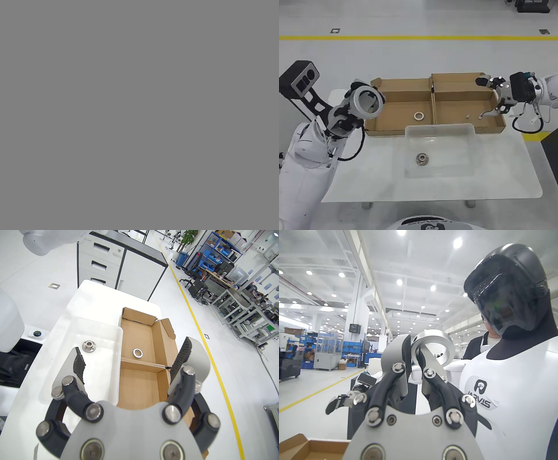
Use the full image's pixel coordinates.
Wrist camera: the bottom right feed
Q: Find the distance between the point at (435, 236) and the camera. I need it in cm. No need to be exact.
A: 374
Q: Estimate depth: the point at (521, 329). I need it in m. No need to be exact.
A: 0.26
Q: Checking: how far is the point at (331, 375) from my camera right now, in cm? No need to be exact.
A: 445
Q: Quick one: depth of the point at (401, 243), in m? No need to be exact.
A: 4.10
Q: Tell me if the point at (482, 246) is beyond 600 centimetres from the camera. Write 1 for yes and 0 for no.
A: 0
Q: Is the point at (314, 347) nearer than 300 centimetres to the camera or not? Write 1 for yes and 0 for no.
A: 0
